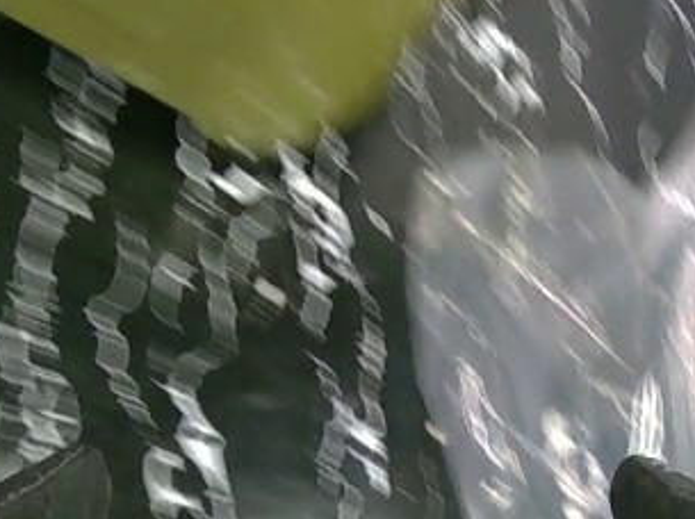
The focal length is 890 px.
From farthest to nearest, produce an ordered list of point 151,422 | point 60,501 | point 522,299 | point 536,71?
point 536,71
point 522,299
point 151,422
point 60,501

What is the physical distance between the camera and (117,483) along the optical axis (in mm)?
324

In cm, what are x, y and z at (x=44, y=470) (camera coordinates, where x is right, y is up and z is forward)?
(-4.6, -3.2, 13.2)

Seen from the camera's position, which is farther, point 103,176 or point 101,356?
point 103,176

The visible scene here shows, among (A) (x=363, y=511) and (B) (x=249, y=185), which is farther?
(B) (x=249, y=185)

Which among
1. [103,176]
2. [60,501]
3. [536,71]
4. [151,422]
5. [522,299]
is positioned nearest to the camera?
[60,501]

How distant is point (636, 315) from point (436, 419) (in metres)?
0.12

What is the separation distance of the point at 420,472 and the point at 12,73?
0.23 m

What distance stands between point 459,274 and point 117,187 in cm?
14.9

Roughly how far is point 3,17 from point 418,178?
0.609 ft

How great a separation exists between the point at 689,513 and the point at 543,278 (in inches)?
11.52

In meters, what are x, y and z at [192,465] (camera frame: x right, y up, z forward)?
(-0.059, -0.079, 0.333)

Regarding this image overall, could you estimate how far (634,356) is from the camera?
1.330ft

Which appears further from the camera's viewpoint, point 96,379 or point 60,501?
point 96,379

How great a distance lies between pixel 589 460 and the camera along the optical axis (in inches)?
14.95

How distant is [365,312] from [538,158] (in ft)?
0.40

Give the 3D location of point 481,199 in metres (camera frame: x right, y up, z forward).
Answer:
(0.062, 0.027, 0.413)

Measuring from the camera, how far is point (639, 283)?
0.42 metres

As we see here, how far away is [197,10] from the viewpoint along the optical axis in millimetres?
285

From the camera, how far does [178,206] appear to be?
370mm

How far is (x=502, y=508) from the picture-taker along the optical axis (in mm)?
361

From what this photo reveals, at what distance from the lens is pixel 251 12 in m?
0.27

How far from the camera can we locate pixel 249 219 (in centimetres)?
37.7
